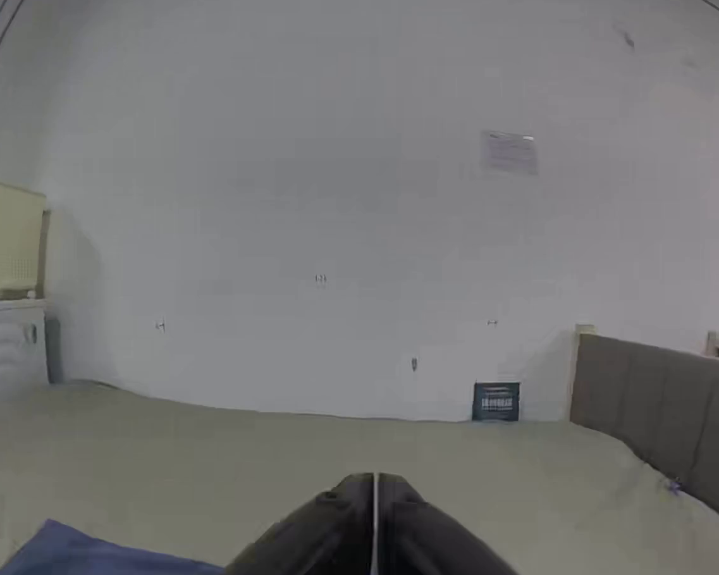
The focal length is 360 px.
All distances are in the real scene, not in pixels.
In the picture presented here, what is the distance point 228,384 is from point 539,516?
110.1 cm

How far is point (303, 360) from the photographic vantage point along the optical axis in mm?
1235

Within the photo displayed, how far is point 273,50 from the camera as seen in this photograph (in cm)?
130.8

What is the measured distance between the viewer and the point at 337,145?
4.153 ft

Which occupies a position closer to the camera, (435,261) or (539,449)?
(539,449)

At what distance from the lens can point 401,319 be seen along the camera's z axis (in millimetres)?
1223

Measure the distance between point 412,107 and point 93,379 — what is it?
1.745 m

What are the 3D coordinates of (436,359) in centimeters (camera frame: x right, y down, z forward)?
(26.5, 24.8, 120.8)

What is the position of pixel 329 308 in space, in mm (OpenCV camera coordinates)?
(-103, 71, 1240)

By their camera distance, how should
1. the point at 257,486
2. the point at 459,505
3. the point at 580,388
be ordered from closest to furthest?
the point at 459,505 < the point at 257,486 < the point at 580,388

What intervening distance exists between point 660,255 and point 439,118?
3.540 ft

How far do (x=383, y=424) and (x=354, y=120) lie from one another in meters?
1.083

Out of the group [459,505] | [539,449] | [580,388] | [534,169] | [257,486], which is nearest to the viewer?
[459,505]

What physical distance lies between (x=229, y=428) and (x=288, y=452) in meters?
0.253

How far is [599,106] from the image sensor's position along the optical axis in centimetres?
119.8

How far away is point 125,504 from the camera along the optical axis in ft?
1.588

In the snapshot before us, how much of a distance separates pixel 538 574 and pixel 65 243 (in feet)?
6.630

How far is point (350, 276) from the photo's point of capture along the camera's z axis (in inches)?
48.86

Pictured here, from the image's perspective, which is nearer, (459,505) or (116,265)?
(459,505)

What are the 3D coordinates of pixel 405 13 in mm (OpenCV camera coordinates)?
(179, -1193, 1270)

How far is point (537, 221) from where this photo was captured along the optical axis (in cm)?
120.6

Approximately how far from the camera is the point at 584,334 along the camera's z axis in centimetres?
108.1

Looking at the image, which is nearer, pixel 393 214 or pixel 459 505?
pixel 459 505
